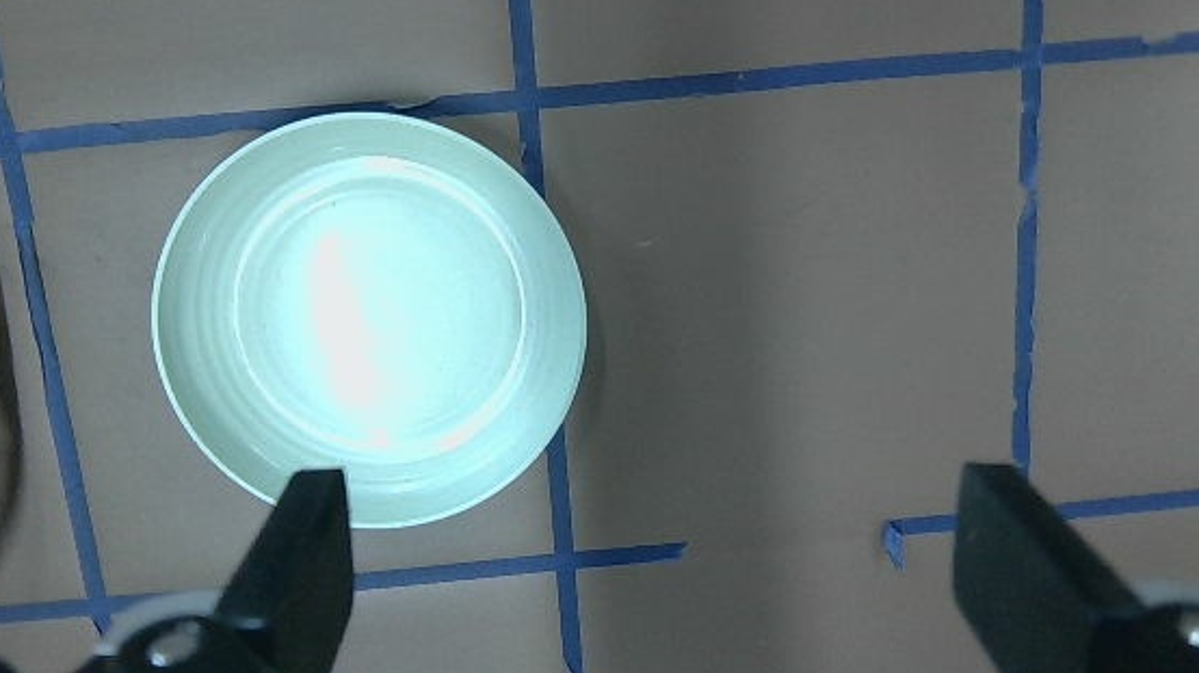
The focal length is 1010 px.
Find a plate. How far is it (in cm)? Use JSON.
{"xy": [371, 295], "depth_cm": 48.3}
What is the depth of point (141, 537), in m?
0.51
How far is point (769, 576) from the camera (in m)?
0.53
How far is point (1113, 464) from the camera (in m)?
0.53
